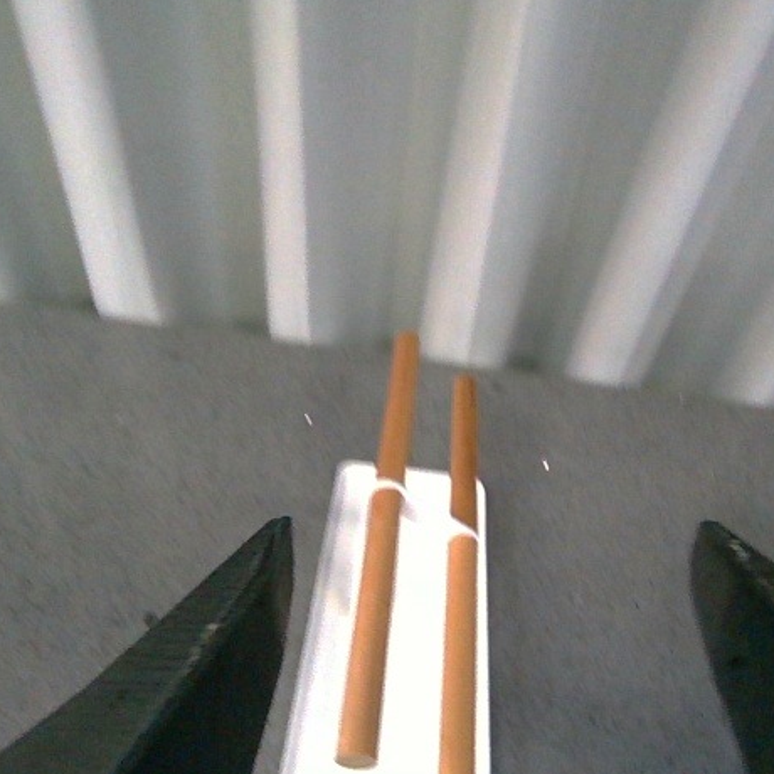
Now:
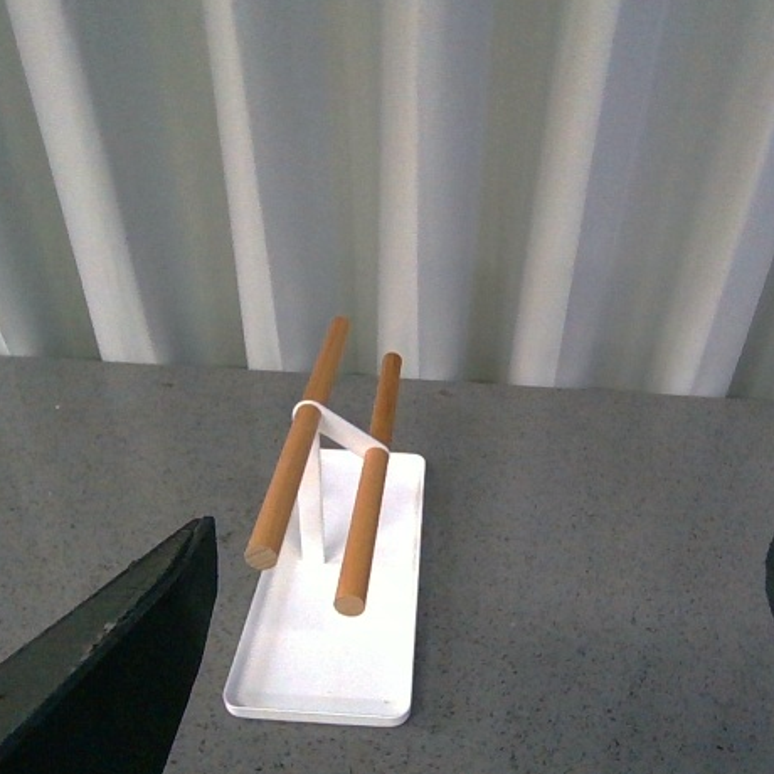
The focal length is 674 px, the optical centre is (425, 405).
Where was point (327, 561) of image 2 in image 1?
hidden
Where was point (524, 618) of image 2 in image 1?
[605, 713]
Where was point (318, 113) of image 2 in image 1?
[383, 44]
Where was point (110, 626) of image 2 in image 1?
on the gripper
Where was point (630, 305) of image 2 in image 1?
[718, 303]
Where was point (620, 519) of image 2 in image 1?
hidden
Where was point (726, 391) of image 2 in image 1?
out of view
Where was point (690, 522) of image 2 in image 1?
out of view
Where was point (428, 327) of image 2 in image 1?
[486, 313]
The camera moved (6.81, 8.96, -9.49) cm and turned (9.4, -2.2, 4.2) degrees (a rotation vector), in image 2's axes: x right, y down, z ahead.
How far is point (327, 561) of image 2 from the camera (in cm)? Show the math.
In image 1: hidden, so can't triangulate
Depth by eye ~ 47.6 cm
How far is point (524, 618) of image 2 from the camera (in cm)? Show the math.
In image 1: (605, 713)
Lens distortion: small
Without the rotation = (605, 713) rotated by (-9.4, 2.2, -4.2) degrees = (681, 847)
Disparity in y = 847 - 618 = 229 px
Pixels from centre = 847 - 405 = 442 px
Depth = (focal length * move down - pixels from centre * move ahead) / disparity = (674 * 8.96 - 442 * (-9.49)) / 229 = (6039.04 - (-4194.58)) / 229 = 10233.62 / 229 = 44.7 cm
